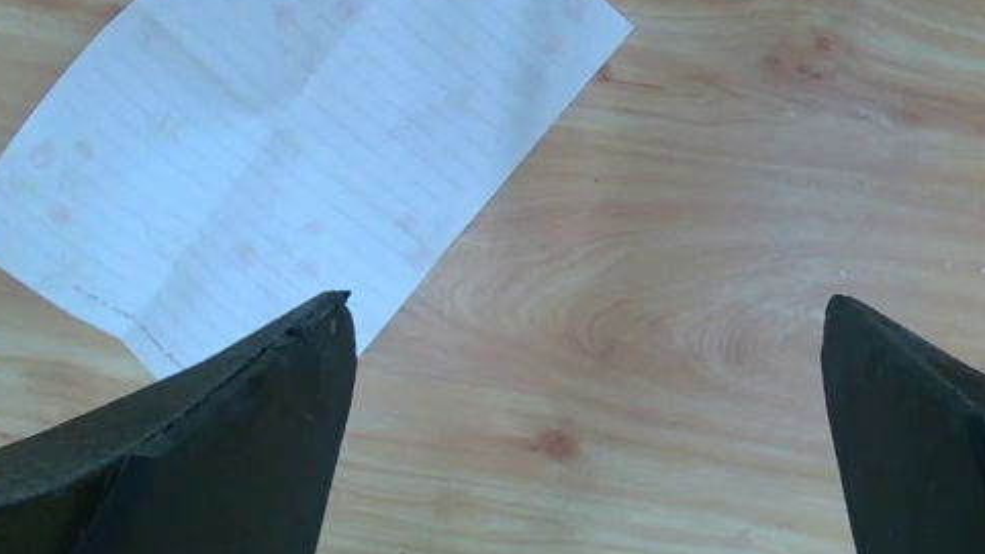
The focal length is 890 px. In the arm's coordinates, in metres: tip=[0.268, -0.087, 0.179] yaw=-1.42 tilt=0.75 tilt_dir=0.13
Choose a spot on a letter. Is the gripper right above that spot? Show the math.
Letter: at (297, 95)
Where the gripper would land: (577, 189)
Offset right in the picture ≈ -0.099 m
Offset up in the picture ≈ 0.032 m
Picture right, in the arm's axes = (cos(yaw), sin(yaw)) = (cos(-1.42), sin(-1.42)) = (0.150, -0.989)
Picture up, in the arm's axes = (-sin(yaw), cos(yaw)) = (0.989, 0.150)
Move = offset right × picture right + offset up × picture up = -0.099 × (0.150, -0.989) + 0.032 × (0.989, 0.150) = (0.017, 0.103) m
Target = tip + move = (0.268, -0.087) + (0.017, 0.103) = (0.285, 0.016) m
Distance to move = √(0.017² + 0.103²) = 0.104 m
Lined up (within 0.02 m)? 0.104 ≥ 0.02, so no
